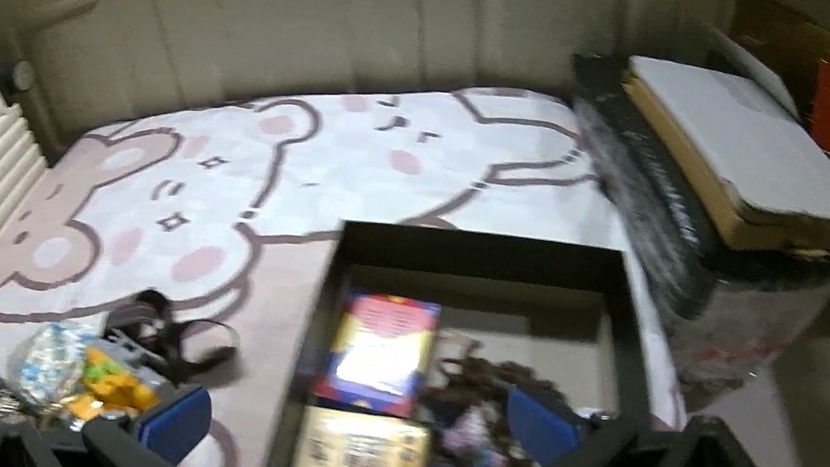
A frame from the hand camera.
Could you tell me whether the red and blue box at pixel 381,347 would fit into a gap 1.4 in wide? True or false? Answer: false
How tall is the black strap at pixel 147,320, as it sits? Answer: 2.0 in
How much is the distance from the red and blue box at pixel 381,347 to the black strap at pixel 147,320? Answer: 6.4 in
